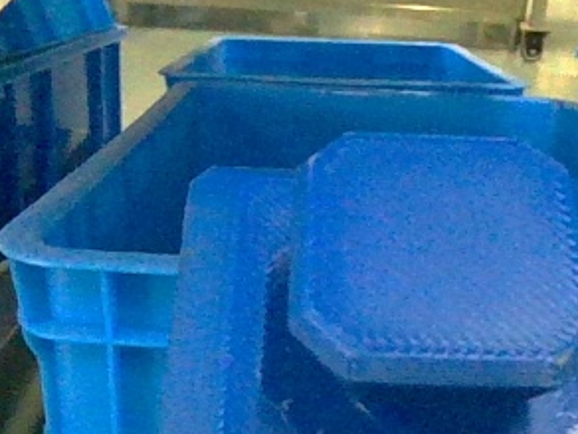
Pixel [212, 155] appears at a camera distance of 0.68 meters.
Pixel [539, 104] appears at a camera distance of 0.66 meters.
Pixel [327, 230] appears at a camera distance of 0.07 meters.
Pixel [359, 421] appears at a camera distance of 0.06 meters.
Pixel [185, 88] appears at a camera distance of 0.64 meters.
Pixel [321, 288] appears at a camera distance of 0.06 meters.
